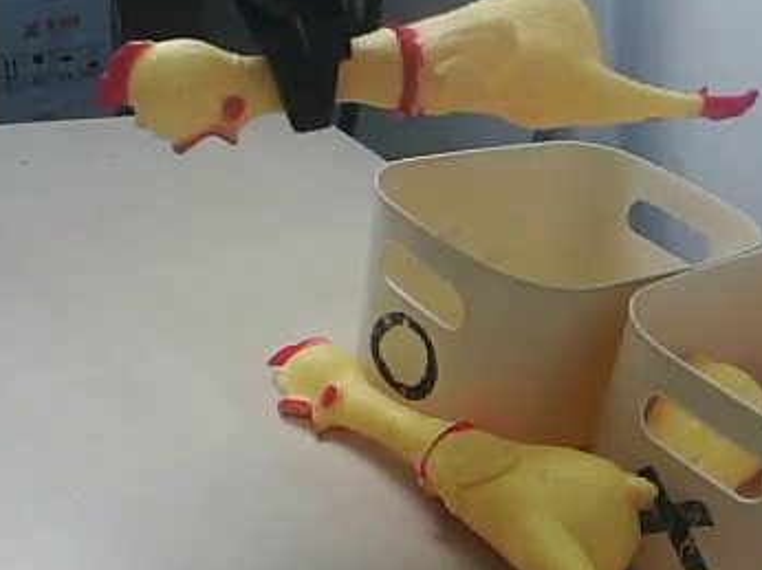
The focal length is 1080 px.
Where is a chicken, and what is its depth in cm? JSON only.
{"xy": [558, 511], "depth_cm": 54.5}
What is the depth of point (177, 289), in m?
0.806
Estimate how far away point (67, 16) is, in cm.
178.8
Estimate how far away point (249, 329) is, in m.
0.777
